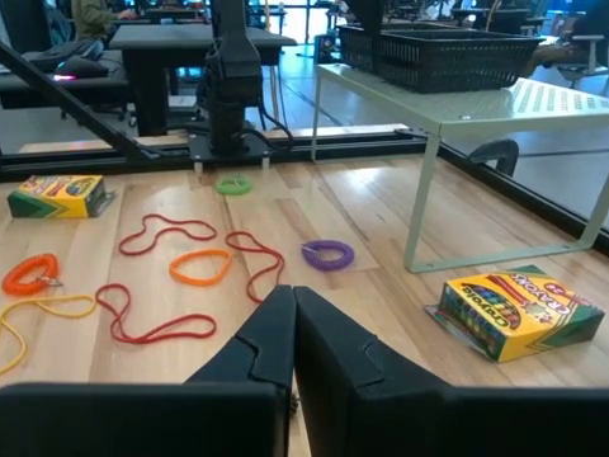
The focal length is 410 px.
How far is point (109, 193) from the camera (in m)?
0.575
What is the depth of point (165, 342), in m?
0.331
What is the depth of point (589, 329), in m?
0.328
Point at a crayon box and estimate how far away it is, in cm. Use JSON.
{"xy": [519, 312], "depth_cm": 32.5}
